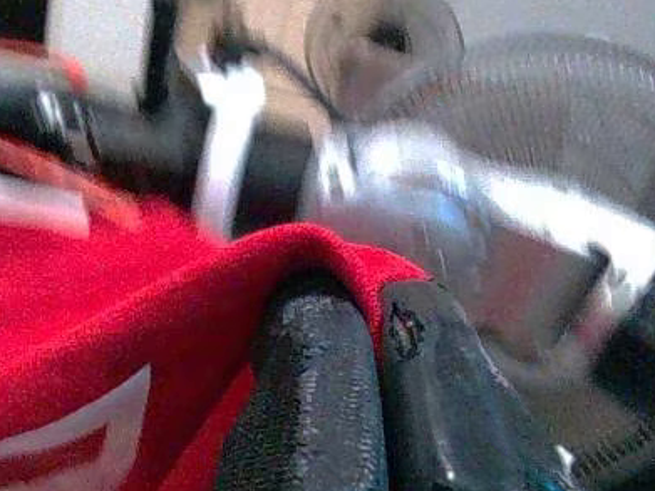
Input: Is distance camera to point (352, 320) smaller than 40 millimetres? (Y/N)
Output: N
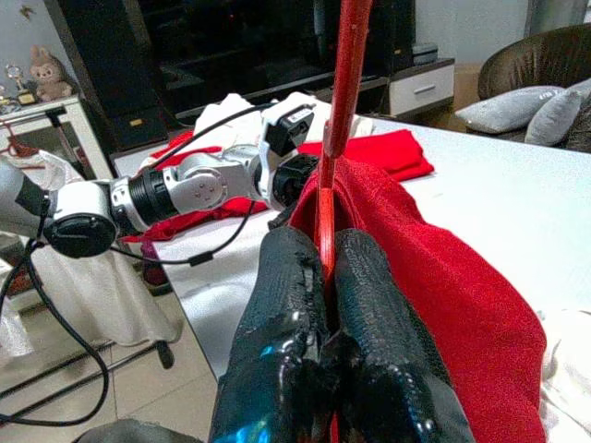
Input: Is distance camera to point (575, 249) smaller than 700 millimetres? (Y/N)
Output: Y
